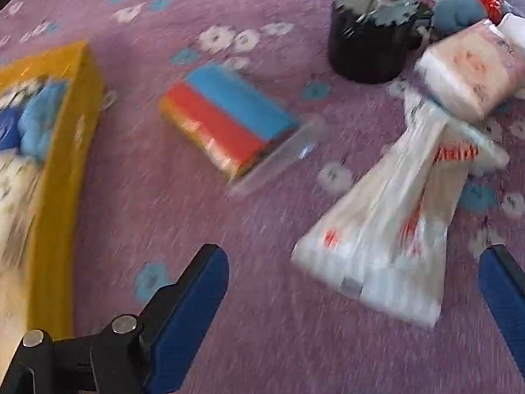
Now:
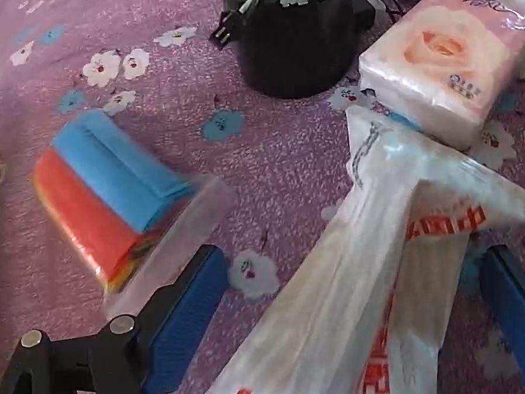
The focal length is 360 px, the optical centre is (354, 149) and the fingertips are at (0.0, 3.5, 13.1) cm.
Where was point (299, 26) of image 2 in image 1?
[379, 39]
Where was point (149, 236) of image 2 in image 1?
[271, 145]
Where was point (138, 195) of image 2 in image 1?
[265, 119]
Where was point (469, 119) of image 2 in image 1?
[478, 112]
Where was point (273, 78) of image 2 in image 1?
[356, 68]
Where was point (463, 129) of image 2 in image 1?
[473, 116]
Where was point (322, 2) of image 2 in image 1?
[398, 26]
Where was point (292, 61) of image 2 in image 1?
[371, 58]
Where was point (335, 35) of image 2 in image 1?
[397, 48]
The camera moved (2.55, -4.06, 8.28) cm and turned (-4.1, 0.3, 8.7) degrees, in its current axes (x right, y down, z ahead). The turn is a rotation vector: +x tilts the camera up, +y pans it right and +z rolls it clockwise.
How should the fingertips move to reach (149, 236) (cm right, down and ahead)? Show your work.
Same point in image 1: (271, 145)
Lens distortion: too large to triangulate
Estimated depth ≈ 11.1 cm
Right of the camera ≈ -7.3 cm
Down from the camera ≈ 3.1 cm
Offset = (right, down, depth) − fingertips = (-7.3, 3.1, 11.1) − (0.0, 3.5, 13.1) = (-7.3, -0.4, -2.0) cm
Would the fingertips close on that exact spot? no
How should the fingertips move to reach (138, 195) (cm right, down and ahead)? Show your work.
Same point in image 1: (265, 119)
Lens distortion: too large to triangulate
Estimated depth ≈ 11.5 cm
Right of the camera ≈ -8.0 cm
Down from the camera ≈ 1.7 cm
Offset = (right, down, depth) − fingertips = (-8.0, 1.7, 11.5) − (0.0, 3.5, 13.1) = (-8.0, -1.8, -1.6) cm
Would the fingertips close on that exact spot? no
